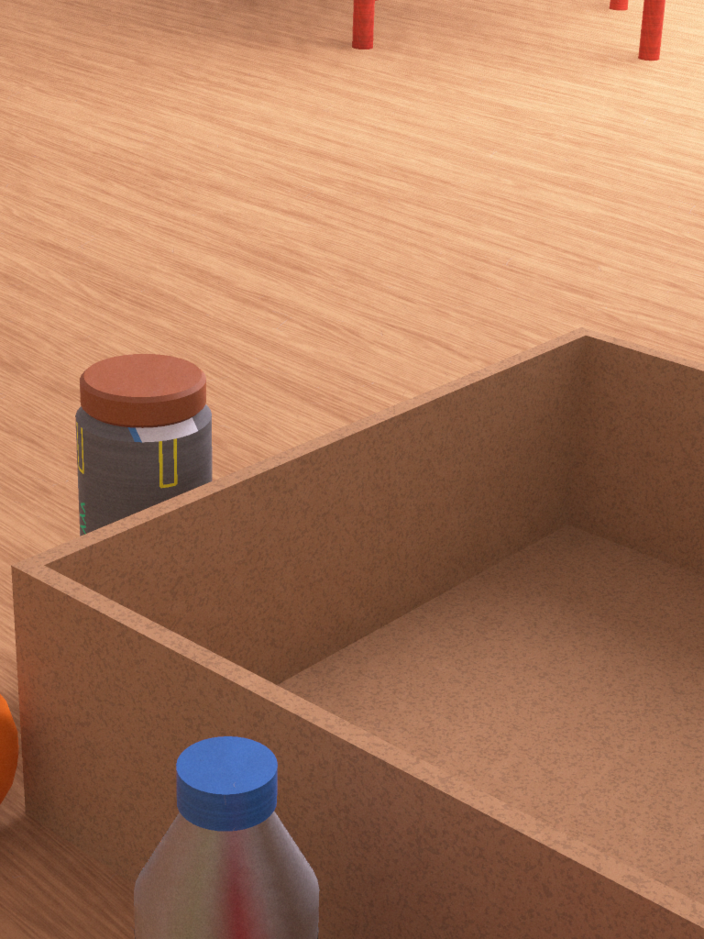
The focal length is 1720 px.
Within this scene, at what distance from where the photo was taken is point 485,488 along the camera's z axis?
3.015ft

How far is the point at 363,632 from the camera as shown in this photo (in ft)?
2.862

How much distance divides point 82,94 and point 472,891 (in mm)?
1568

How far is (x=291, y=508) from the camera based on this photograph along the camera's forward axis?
79.7 cm

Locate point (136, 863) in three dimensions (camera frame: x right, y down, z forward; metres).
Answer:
(-0.087, 0.158, 0.689)

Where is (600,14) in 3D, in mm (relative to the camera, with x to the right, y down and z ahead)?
(373, -683, 2577)

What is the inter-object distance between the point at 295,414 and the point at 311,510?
340 mm

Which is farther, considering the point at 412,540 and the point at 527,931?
the point at 412,540

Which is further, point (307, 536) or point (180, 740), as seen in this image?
point (307, 536)

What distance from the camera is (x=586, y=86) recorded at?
2.107 meters

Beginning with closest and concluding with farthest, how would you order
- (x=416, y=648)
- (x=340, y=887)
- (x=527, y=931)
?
(x=527, y=931), (x=340, y=887), (x=416, y=648)

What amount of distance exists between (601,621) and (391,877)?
13.31 inches

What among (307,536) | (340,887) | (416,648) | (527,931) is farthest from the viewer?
(416,648)

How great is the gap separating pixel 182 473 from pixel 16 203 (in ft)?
2.805

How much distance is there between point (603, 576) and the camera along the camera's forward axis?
0.942 metres

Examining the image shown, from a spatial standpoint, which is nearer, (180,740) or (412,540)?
(180,740)

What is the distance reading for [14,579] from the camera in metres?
0.687

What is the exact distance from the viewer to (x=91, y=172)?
1.674 m

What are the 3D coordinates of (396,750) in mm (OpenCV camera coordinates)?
(15, 94, 576)

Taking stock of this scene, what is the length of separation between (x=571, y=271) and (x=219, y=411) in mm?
422

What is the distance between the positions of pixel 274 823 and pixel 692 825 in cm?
28.3

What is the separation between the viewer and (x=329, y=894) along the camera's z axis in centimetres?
61.1

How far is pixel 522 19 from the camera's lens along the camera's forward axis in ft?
8.246
